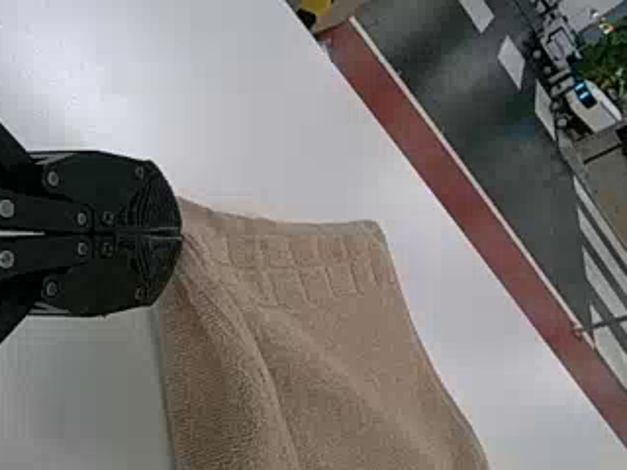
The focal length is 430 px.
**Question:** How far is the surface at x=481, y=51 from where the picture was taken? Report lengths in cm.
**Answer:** 517.1 centimetres

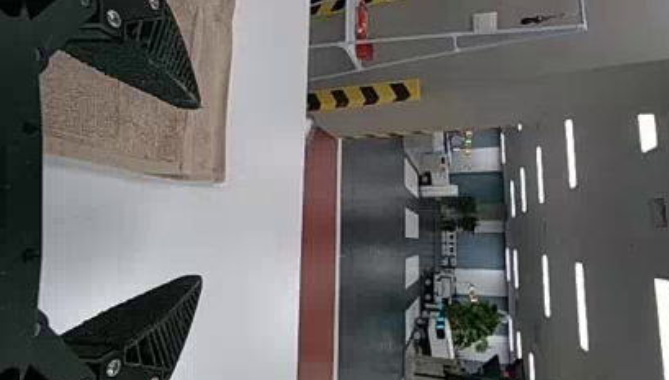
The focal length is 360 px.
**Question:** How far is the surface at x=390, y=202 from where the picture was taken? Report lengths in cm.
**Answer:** 527.9 centimetres

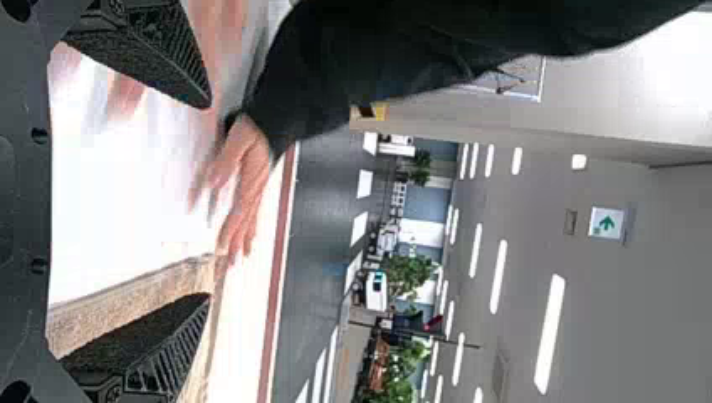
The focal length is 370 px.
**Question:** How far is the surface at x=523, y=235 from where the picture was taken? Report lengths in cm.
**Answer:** 540.8 centimetres

